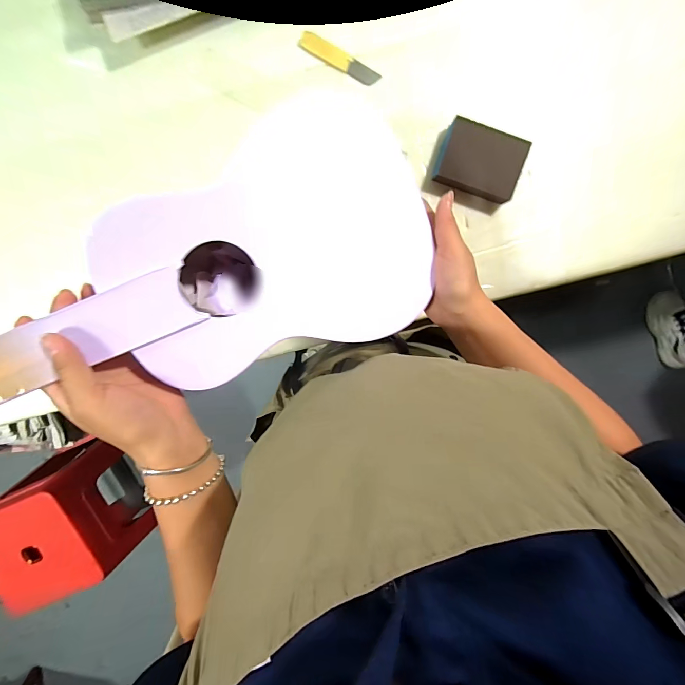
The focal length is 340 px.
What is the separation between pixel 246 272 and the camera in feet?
0.904

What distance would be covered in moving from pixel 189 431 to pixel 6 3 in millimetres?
537

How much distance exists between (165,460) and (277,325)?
0.436 feet

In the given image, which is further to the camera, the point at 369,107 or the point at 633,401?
the point at 633,401

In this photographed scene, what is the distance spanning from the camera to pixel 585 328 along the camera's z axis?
4.242ft

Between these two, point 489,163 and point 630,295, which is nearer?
point 489,163

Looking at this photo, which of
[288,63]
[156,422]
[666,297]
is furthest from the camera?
[666,297]

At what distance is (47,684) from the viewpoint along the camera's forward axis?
1448 mm

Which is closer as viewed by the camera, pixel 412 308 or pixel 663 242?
pixel 412 308

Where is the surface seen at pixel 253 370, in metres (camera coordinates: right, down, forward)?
(-0.263, 0.085, 1.007)

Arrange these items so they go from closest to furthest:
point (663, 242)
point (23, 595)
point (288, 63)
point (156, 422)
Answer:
point (156, 422), point (288, 63), point (663, 242), point (23, 595)

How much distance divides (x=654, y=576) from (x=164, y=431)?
28.1 centimetres

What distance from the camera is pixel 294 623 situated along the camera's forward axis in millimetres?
137

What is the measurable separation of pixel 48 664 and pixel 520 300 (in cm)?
251.4

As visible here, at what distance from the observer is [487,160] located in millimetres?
411

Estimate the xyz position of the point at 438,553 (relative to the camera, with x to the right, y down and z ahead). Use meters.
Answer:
(0.038, 0.083, 0.134)

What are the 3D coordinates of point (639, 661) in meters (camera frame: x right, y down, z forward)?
(0.097, 0.104, 0.111)

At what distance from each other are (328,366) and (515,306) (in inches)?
47.47

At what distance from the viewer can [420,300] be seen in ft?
1.039

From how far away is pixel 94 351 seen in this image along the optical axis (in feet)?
0.785

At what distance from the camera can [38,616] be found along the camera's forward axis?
140.3 cm

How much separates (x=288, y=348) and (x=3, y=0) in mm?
514

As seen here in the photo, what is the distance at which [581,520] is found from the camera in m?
0.140
